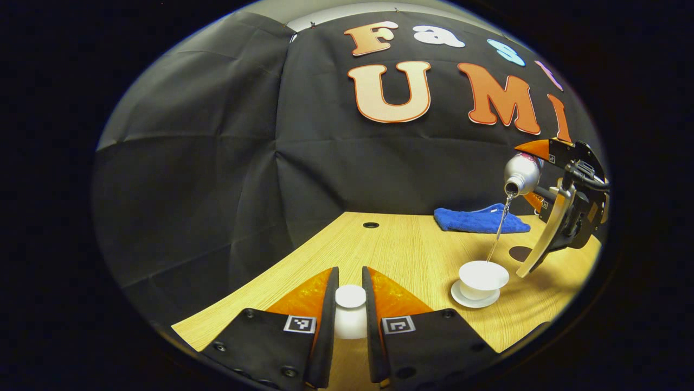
From where this photo was taken, how far away is the folded blue towel at column 480, row 220 (cm)?
46
What's the depth of the point at column 432, row 218 in this frame (cm)?
61
the point at column 480, row 262 or the point at column 406, row 309 nearer to camera
point at column 406, row 309
Say the depth of the wooden table at column 401, row 250. Give it in cm.
40
what depth is the white teacup lid at column 350, row 312 at
Give it in cm.
8
How distant is the folded blue towel at column 480, row 220 from the white teacup lid at column 350, row 312 (cm)?
58
Estimate how far from the lens the point at column 429, row 196 is. Give it in cm.
61
Work out how far the point at column 273, row 260 is from the camera's viewpoint. Give it in cm.
60
